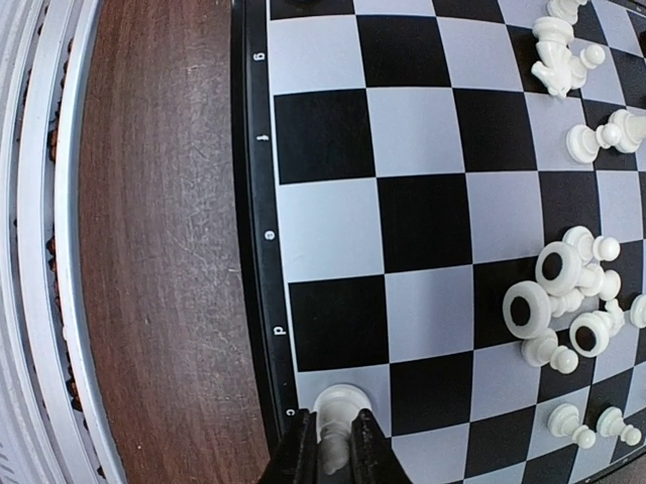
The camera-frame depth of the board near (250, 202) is 11 centimeters.
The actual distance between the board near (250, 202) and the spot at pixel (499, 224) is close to 9 centimeters.
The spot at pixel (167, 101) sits 12 centimeters from the camera.
